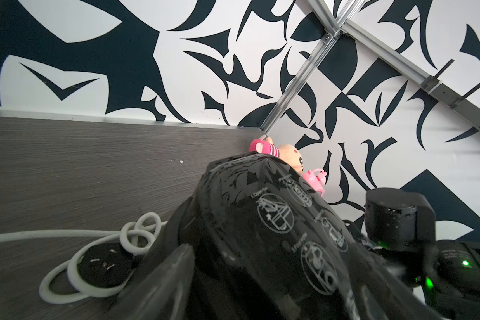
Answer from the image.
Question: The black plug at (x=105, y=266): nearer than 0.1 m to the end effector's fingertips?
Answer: No

